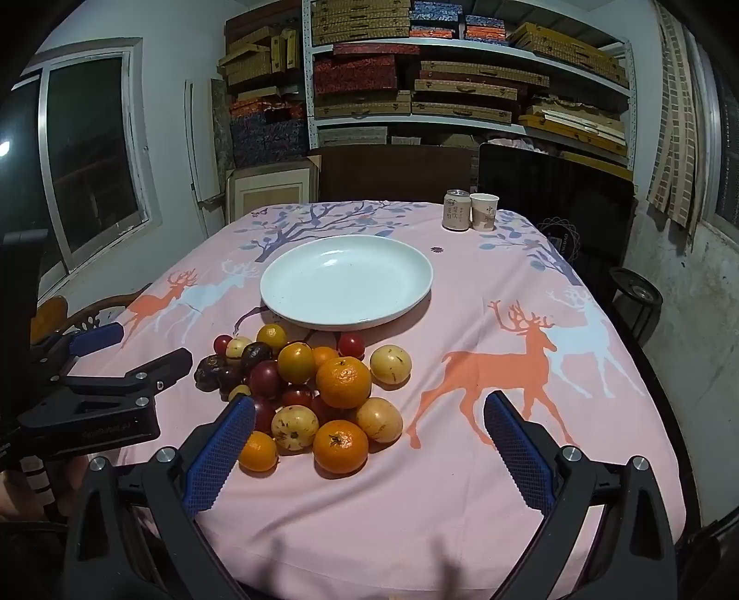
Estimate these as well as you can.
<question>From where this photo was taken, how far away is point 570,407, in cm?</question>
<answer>23.5 cm.</answer>
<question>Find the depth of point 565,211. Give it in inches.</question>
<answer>46.9 in.</answer>
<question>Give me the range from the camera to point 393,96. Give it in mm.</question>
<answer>1151 mm.</answer>
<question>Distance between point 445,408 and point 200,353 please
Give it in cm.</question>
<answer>31.1 cm.</answer>
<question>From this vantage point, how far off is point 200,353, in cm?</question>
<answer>32.9 cm.</answer>
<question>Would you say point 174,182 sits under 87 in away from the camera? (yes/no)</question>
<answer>Yes.</answer>
